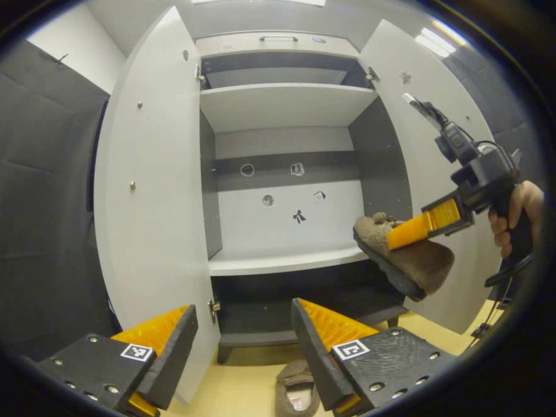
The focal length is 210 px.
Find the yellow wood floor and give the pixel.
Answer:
[237, 397]

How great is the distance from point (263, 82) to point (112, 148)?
65.6 centimetres

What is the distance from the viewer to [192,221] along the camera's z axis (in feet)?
0.972

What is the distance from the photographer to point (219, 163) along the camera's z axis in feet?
2.185

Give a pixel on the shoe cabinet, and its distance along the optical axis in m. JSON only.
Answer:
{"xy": [285, 103], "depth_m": 0.507}

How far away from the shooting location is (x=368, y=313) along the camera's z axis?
1.388 ft

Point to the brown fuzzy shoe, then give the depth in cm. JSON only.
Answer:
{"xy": [404, 261], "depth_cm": 21.3}

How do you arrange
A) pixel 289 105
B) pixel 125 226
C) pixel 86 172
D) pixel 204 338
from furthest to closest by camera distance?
pixel 86 172
pixel 289 105
pixel 204 338
pixel 125 226

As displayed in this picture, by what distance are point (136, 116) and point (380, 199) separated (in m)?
0.641

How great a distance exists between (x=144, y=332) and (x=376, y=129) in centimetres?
69.0

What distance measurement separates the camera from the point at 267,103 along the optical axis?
49.8 cm

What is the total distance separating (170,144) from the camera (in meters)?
0.231

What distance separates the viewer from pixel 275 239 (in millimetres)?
670

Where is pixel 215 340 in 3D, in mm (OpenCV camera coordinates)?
(-105, 299, 306)

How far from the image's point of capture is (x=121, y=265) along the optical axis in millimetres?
115

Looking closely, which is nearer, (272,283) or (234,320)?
(234,320)

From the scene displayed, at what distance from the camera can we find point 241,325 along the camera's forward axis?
40.1 centimetres

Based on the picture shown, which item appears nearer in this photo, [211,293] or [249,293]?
[211,293]

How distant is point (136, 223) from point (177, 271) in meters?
0.103

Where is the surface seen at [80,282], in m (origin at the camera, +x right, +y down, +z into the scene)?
(-0.816, 0.388, 0.492)
